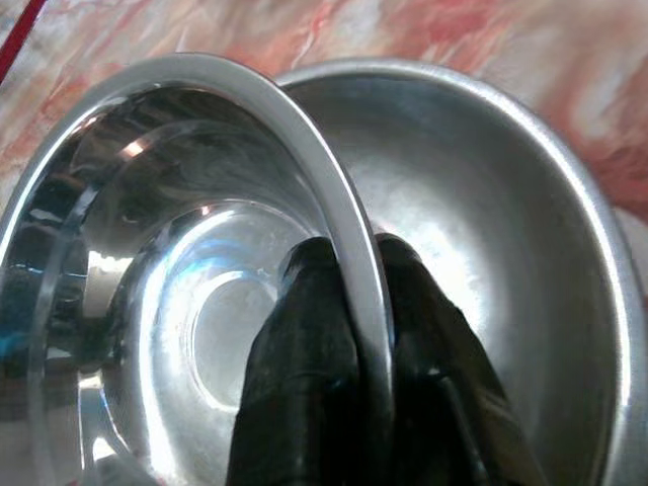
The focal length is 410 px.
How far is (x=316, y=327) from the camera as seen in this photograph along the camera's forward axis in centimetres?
5.8

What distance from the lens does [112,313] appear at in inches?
5.60

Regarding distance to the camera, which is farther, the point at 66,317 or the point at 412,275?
the point at 66,317

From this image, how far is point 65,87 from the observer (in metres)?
0.393

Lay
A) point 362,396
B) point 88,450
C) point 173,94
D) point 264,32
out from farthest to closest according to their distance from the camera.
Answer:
point 264,32 → point 88,450 → point 173,94 → point 362,396

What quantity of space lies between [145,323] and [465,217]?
11.3 cm

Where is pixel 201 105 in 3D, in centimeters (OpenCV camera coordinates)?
(-2.9, -3.1, 9.7)

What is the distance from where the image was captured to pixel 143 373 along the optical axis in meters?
0.139

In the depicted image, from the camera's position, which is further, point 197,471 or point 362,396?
point 197,471

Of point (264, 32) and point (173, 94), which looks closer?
point (173, 94)

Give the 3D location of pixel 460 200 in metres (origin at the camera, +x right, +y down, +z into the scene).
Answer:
(0.044, -0.012, 0.132)

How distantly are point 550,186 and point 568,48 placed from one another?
0.071 metres

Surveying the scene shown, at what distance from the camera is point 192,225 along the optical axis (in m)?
0.136

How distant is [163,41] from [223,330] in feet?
0.925

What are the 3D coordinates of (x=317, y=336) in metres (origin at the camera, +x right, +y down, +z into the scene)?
(-0.001, 0.014, 0.057)

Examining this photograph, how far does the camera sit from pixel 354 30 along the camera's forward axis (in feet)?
0.669

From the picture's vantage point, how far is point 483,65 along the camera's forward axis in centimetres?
15.7

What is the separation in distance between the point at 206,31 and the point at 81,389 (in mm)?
246

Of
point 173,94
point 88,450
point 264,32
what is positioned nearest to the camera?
point 173,94

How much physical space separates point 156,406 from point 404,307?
11.0 cm

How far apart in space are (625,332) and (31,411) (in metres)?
0.163

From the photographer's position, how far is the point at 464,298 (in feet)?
0.411

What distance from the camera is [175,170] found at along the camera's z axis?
0.125 meters
